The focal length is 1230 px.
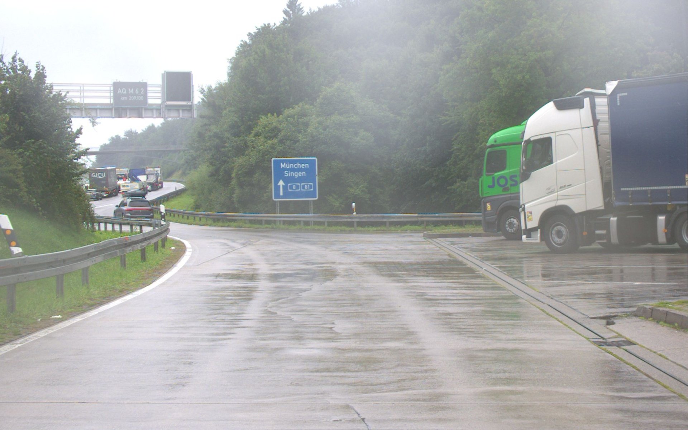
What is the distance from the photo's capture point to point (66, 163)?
38.5 meters

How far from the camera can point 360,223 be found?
236 feet

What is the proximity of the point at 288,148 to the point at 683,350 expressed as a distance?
196ft

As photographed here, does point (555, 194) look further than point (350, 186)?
No

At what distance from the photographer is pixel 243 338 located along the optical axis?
13210 mm

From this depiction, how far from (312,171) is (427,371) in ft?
185

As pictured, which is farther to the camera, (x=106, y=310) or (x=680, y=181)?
(x=680, y=181)

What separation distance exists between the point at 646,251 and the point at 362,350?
63.2 feet

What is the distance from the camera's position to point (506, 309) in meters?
16.4

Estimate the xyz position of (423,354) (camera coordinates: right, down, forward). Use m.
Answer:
(0.80, 1.40, 12.01)

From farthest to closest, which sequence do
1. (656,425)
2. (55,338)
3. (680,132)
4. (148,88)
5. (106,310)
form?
(148,88) > (680,132) > (106,310) > (55,338) > (656,425)

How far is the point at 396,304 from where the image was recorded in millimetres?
17371

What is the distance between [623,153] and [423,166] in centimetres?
5130

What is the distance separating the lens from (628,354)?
12.0m

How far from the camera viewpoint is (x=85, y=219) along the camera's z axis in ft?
137

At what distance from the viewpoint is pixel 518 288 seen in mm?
20615

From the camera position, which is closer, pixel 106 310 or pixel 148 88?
pixel 106 310

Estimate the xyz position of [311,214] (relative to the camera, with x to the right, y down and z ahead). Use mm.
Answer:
(-1756, 198, 72039)

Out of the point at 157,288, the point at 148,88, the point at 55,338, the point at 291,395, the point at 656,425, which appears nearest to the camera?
the point at 656,425

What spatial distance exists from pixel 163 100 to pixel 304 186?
9123 mm

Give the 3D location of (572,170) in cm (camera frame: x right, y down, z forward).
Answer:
(562, -97, 2987)

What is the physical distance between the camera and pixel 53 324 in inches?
574

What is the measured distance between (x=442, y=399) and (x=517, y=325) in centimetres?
562
